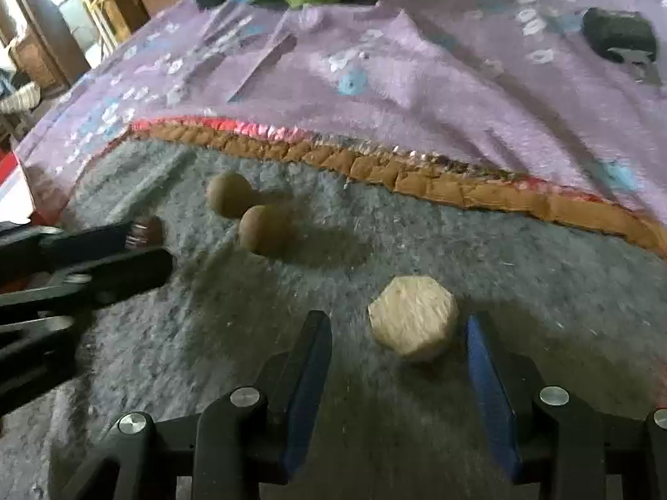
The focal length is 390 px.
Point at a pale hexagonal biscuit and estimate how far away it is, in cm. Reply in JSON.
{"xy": [412, 319], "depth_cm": 12.0}
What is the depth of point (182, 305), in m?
0.157
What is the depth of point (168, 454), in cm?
6.2
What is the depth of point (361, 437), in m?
0.116
